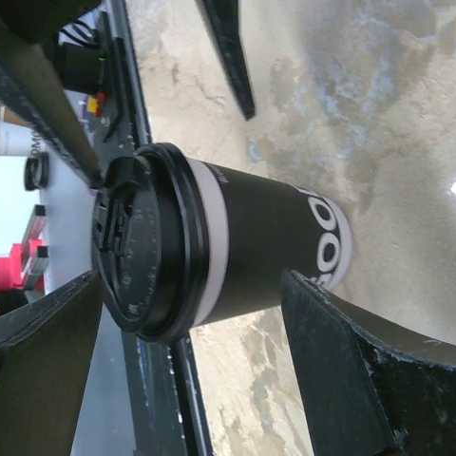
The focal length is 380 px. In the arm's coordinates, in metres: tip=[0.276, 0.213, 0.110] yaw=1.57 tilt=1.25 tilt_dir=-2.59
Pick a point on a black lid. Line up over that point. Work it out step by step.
Black lid: at (149, 242)
Where the gripper would land: (190, 278)
Error right in the image ≈ -0.003 m
Error up in the image ≈ 0.014 m
Image right, in the arm's axes = (cos(yaw), sin(yaw)) = (cos(1.57), sin(1.57)) = (0.001, 1.000)
Image up, in the arm's axes = (-sin(yaw), cos(yaw)) = (-1.000, 0.001)
Move = error right * image right + error up * image up = -0.003 * (0.001, 1.000) + 0.014 * (-1.000, 0.001) = (-0.014, -0.003) m
Goal = tip + move = (0.276, 0.213) + (-0.014, -0.003) = (0.262, 0.210) m
Length of the move = sqrt((-0.014)^2 + (-0.003)^2) = 0.014 m
Lined up before the move (within 0.02 m)? 0.014 < 0.02, so yes
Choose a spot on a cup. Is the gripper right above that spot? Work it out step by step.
Cup: at (196, 239)
Where the gripper would land: (190, 278)
Error right in the image ≈ 0.012 m
Error up in the image ≈ 0.014 m
Image right, in the arm's axes = (cos(yaw), sin(yaw)) = (cos(1.57), sin(1.57)) = (0.001, 1.000)
Image up, in the arm's axes = (-sin(yaw), cos(yaw)) = (-1.000, 0.001)
Move = error right * image right + error up * image up = 0.012 * (0.001, 1.000) + 0.014 * (-1.000, 0.001) = (-0.014, 0.012) m
Goal = tip + move = (0.276, 0.213) + (-0.014, 0.012) = (0.262, 0.225) m
Length of the move = sqrt((-0.014)^2 + 0.012^2) = 0.018 m
Lined up (within 0.02 m)? 0.018 < 0.02, so yes
